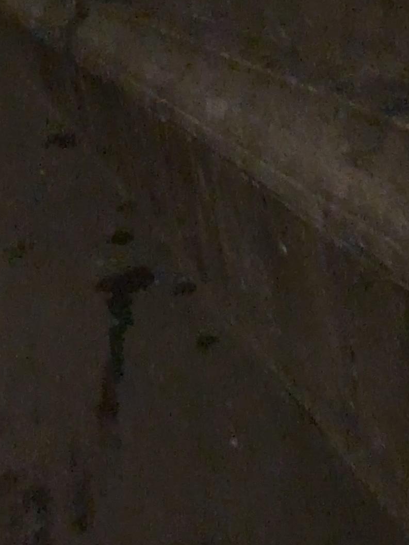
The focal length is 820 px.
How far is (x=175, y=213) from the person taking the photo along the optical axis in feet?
8.26

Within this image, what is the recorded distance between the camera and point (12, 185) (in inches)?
139

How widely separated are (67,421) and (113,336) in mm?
383

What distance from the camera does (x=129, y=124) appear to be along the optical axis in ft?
9.08

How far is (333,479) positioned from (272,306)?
0.42 metres

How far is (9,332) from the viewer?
2.49 meters

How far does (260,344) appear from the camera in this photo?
206cm

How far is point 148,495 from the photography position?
1.78m

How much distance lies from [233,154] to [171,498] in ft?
2.53

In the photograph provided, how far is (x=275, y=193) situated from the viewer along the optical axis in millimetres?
1655

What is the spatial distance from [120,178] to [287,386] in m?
1.32

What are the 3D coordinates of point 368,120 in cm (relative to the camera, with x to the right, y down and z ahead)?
(28, -26, 141)

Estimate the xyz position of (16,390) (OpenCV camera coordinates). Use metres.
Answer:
(-0.50, 0.32, 2.22)

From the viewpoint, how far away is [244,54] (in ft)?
6.46

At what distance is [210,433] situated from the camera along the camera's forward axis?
1.92m

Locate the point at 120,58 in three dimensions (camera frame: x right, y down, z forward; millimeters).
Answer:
(-269, -697, 2729)
